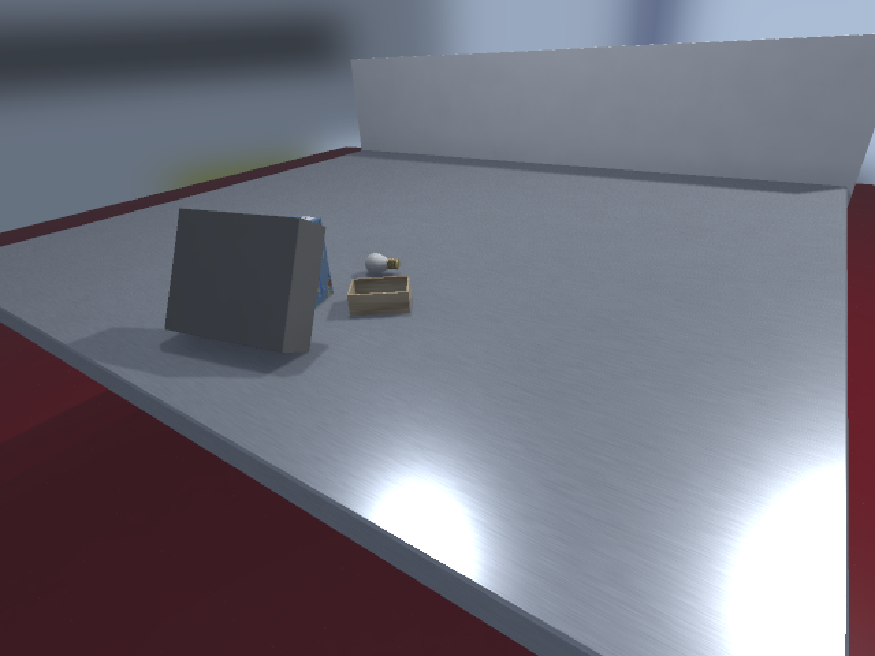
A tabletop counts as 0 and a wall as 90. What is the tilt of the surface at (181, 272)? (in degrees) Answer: 61°
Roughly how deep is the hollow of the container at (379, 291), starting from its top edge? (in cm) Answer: 2.3 cm
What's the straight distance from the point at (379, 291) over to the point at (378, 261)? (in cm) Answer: 6.6 cm
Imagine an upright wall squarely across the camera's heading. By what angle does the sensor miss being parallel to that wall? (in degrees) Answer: 29°
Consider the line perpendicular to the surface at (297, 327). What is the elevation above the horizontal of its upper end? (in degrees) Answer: 0°
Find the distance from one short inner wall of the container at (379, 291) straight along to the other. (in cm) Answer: 6.2 cm
